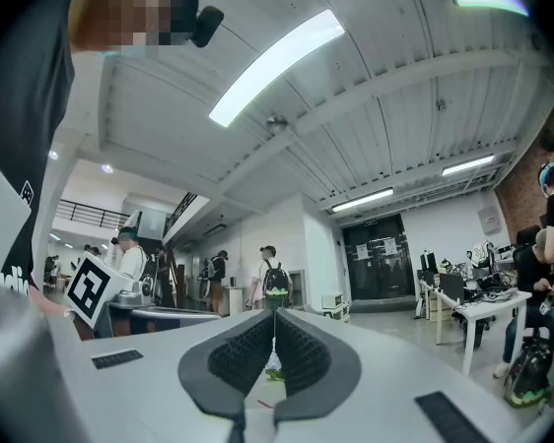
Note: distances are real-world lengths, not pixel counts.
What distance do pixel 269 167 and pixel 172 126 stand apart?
1630mm

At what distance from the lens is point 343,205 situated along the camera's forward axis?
9.717ft

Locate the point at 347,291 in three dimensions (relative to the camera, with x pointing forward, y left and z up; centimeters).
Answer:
(435.0, -234.8, -228.5)

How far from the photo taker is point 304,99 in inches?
58.32

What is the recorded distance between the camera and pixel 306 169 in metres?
2.655

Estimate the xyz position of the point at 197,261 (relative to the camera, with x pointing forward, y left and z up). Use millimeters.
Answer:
(5251, 3101, -1523)

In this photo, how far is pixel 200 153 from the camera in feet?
6.885

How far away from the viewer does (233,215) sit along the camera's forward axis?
4.258 metres

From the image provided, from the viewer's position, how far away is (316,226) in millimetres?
3385

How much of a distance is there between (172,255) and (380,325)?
6581mm

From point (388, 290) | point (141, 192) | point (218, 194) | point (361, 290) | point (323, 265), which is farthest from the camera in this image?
point (141, 192)

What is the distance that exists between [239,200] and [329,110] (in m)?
2.404

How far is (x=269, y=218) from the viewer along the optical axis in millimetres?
3595

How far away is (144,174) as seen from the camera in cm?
199.1

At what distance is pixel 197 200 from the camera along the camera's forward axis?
11.307ft

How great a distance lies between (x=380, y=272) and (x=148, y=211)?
1058.5 centimetres

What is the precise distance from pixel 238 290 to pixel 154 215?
6.788 m

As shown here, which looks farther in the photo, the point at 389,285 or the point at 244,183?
the point at 389,285

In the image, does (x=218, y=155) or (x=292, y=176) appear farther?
(x=292, y=176)

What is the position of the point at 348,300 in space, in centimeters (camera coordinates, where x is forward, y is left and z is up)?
(425.5, -238.1, -257.0)

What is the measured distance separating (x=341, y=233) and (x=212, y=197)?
14.262 feet

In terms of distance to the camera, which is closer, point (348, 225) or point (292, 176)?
point (292, 176)

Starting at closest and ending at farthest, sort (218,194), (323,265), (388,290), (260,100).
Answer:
(260,100)
(218,194)
(323,265)
(388,290)
